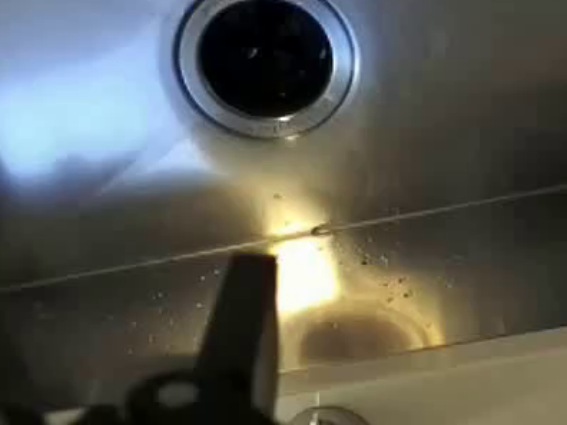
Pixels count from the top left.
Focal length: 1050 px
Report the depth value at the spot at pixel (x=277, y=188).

75.2 centimetres

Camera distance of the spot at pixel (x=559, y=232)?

71.9 centimetres

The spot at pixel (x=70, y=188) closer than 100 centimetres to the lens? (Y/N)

Y

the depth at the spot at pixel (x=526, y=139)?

71.8 centimetres

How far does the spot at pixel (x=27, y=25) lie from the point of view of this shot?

69.2 centimetres

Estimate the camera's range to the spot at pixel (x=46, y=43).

69.8 centimetres

